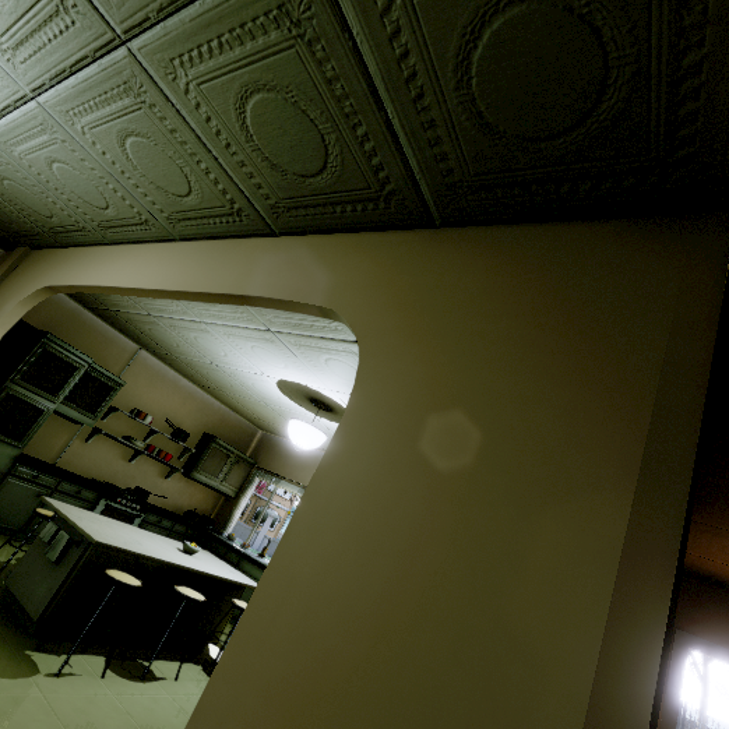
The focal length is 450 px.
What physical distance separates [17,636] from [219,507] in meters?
5.03

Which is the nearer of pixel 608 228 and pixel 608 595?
pixel 608 595

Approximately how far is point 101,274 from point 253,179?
1977mm

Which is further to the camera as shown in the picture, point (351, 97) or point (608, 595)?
point (351, 97)

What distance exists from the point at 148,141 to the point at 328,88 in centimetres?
121

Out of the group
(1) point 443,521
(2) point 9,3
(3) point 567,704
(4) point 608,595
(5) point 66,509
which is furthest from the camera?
(5) point 66,509

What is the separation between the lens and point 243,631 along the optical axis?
50.4 inches

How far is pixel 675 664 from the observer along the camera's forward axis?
4266 mm

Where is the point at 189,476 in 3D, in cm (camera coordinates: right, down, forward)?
(-302, 196, 782)

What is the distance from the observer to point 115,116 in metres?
2.24

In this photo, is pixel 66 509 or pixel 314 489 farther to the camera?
pixel 66 509

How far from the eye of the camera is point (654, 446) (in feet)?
3.42

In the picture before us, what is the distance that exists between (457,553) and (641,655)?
422 mm

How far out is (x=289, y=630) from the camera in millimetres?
1217

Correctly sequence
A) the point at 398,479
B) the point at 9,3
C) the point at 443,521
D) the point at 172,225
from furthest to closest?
the point at 172,225 > the point at 9,3 > the point at 398,479 > the point at 443,521

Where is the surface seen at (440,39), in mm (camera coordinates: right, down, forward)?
(215, -903, 1259)

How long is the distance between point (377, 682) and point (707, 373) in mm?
1098

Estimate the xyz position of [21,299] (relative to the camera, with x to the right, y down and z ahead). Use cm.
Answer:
(-300, -56, 406)

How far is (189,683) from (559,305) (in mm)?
4378

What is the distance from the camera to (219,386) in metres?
6.78

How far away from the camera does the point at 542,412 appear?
1.22m

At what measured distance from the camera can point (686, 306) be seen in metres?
1.19

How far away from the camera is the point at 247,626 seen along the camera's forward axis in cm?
128
